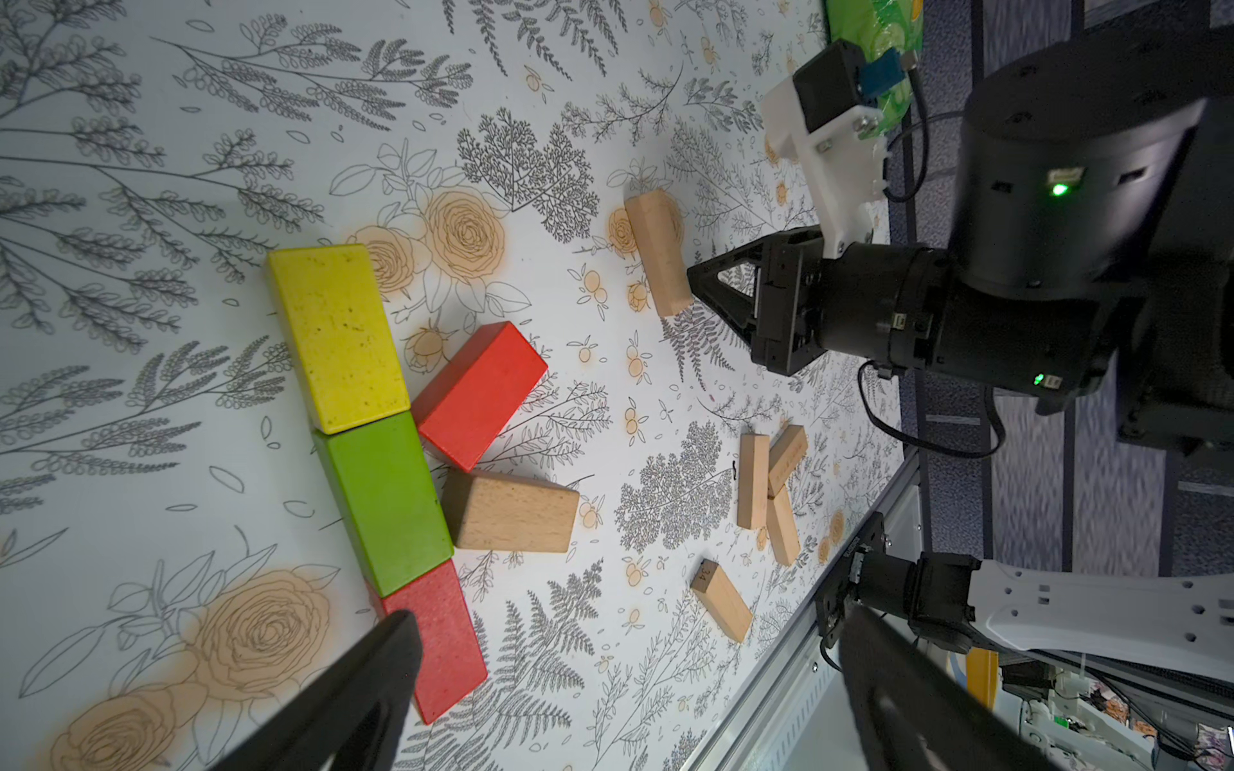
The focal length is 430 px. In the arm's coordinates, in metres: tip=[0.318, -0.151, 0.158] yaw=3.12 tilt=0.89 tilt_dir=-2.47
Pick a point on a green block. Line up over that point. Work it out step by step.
Green block: pixel (375, 464)
Where the gripper would land: (437, 527)
Offset right in the image ≈ -0.023 m
Offset up in the image ≈ 0.027 m
Image right, in the arm's axes = (cos(yaw), sin(yaw)) = (cos(3.12), sin(3.12)) = (-1.000, 0.022)
Image up, in the arm's axes = (-sin(yaw), cos(yaw)) = (-0.022, -1.000)
Move = offset right × image right + offset up × image up = -0.023 × (-1.000, 0.022) + 0.027 × (-0.022, -1.000) = (0.022, -0.028) m
Target = tip + move = (0.318, -0.151) + (0.022, -0.028) = (0.340, -0.179) m
Length of the move = √(0.022² + (-0.028)²) = 0.036 m
Already lined up (within 0.02 m)? 0.036 ≥ 0.02, so no
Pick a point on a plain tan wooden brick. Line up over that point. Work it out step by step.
Plain tan wooden brick: pixel (503, 512)
Where the gripper would land: (437, 527)
Offset right in the image ≈ 0.030 m
Offset up in the image ≈ 0.002 m
Image right, in the arm's axes = (cos(yaw), sin(yaw)) = (cos(3.12), sin(3.12)) = (-1.000, 0.022)
Image up, in the arm's axes = (-sin(yaw), cos(yaw)) = (-0.022, -1.000)
Move = offset right × image right + offset up × image up = 0.030 × (-1.000, 0.022) + 0.002 × (-0.022, -1.000) = (-0.030, -0.001) m
Target = tip + move = (0.318, -0.151) + (-0.030, -0.001) = (0.288, -0.152) m
Length of the move = √((-0.030)² + (-0.001)²) = 0.030 m
Already lined up (within 0.02 m)? 0.030 ≥ 0.02, so no
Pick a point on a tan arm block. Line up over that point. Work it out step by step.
Tan arm block: pixel (781, 525)
Where the gripper would land: (437, 527)
Offset right in the image ≈ 0.317 m
Offset up in the image ≈ -0.058 m
Image right, in the arm's axes = (cos(yaw), sin(yaw)) = (cos(3.12), sin(3.12)) = (-1.000, 0.022)
Image up, in the arm's axes = (-sin(yaw), cos(yaw)) = (-0.022, -1.000)
Move = offset right × image right + offset up × image up = 0.317 × (-1.000, 0.022) + (-0.058) × (-0.022, -1.000) = (-0.316, 0.065) m
Target = tip + move = (0.318, -0.151) + (-0.316, 0.065) = (0.002, -0.086) m
Length of the move = √((-0.316)² + 0.065²) = 0.323 m
Already lined up (within 0.02 m)? 0.323 ≥ 0.02, so no
